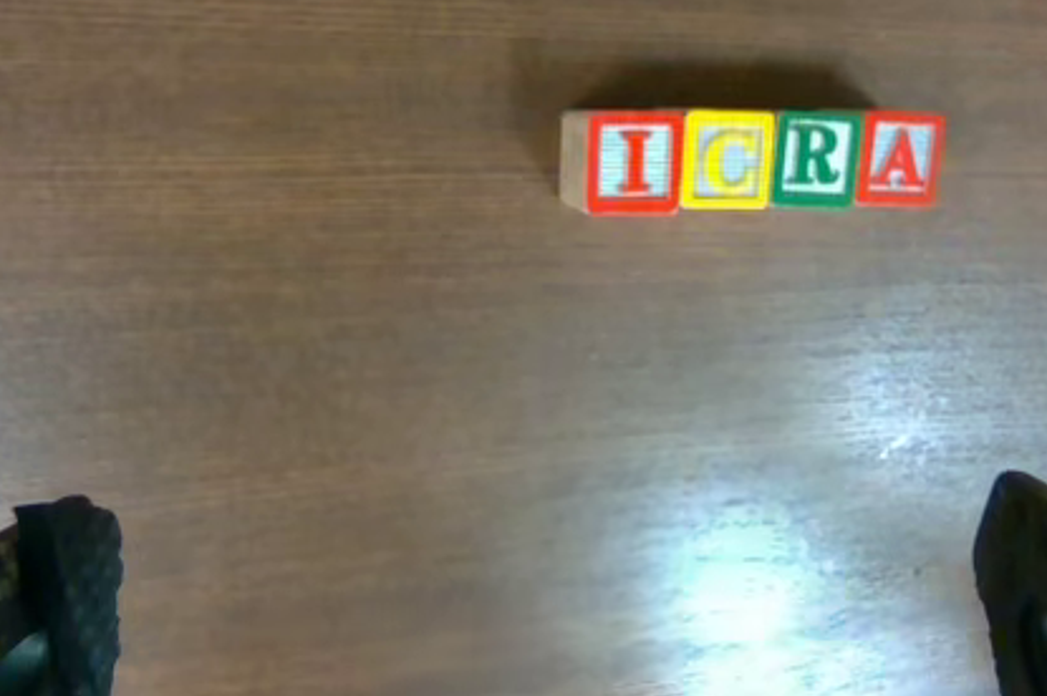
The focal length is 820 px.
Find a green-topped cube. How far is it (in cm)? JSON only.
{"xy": [816, 175], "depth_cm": 26.0}
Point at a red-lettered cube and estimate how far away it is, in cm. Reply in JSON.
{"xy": [901, 157], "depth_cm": 26.6}
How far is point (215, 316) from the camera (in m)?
0.257
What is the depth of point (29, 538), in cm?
7.8
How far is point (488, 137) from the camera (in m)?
0.265
